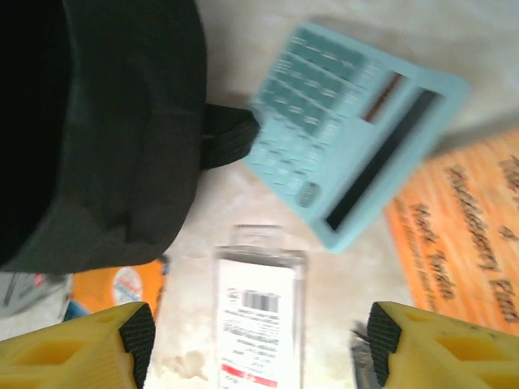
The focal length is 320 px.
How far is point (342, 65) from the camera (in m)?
0.215
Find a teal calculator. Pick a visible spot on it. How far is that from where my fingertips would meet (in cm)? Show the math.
Where the fingertips would meet: at (261, 318), depth ≈ 9.3 cm
Teal calculator: at (350, 115), depth ≈ 20.8 cm
Forward = object depth - fingertip depth = 20.8 - 9.3 = 11.5 cm
Right of the fingertips ≈ 5.9 cm
Down from the fingertips ≈ -8.9 cm
Straight-line distance = sqrt(forward^2 + right^2 + down^2) = sqrt(11.5^2 + 5.9^2 + (-8.9)^2) = 15.7 cm
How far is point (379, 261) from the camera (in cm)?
21.8
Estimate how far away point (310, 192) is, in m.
0.219
